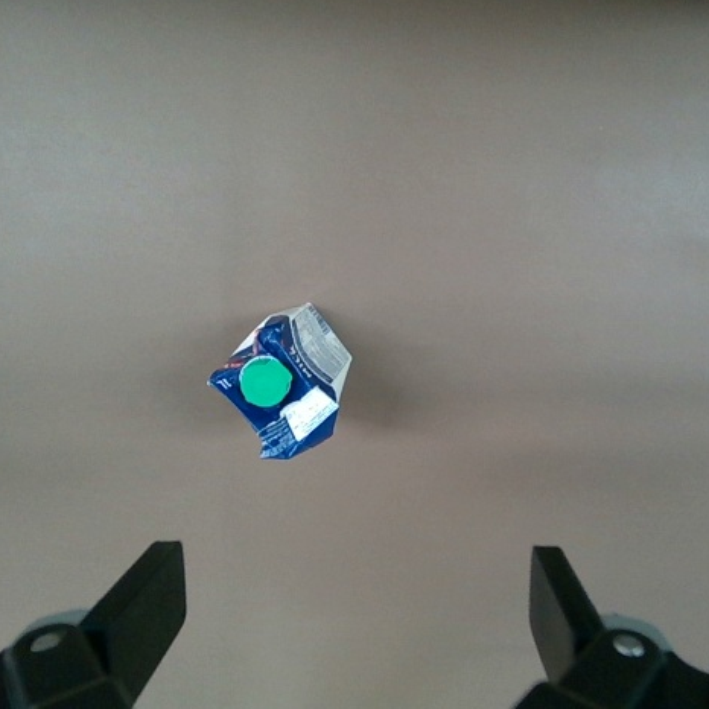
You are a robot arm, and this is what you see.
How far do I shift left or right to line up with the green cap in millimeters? 76 millimetres to the left
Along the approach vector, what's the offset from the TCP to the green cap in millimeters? 223 millimetres
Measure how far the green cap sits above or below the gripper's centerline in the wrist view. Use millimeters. 13 millimetres up
